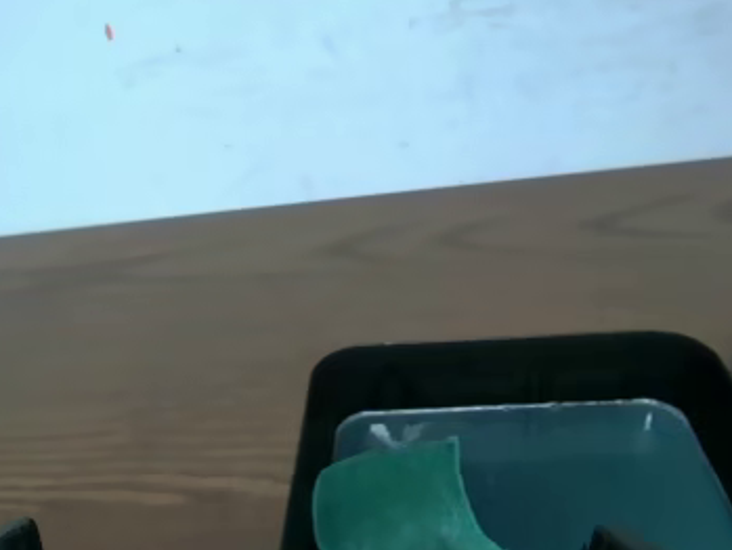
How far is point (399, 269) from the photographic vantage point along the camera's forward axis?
0.493 metres

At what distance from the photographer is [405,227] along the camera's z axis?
0.551 m

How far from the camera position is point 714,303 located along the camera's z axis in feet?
1.387

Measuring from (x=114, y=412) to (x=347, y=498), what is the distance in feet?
0.590

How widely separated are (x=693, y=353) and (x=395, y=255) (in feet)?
0.782

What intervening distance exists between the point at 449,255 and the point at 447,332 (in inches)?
3.87

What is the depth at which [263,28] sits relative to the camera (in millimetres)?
540

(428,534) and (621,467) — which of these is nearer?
(428,534)

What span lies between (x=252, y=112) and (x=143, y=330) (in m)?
0.214

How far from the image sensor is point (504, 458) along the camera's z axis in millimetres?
319

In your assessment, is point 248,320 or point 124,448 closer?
point 124,448

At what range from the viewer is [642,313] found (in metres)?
0.419

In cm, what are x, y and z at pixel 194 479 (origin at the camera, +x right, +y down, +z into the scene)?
(-8.7, 10.3, 33.1)

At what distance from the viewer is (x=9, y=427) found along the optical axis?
38.0cm

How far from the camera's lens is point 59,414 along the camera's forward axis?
0.386 m

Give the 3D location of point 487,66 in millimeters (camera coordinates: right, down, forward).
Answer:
(95, -164, 558)

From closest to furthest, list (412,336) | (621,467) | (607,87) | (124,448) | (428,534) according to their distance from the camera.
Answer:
1. (428,534)
2. (621,467)
3. (124,448)
4. (412,336)
5. (607,87)

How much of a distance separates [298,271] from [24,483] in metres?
0.241

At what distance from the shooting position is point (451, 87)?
0.566 metres

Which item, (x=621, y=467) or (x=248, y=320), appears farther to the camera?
(x=248, y=320)

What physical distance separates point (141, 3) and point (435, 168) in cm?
27.1

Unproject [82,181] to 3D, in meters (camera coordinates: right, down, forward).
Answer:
(-0.253, -0.083, 0.595)

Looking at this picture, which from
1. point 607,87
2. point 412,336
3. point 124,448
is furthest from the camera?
point 607,87
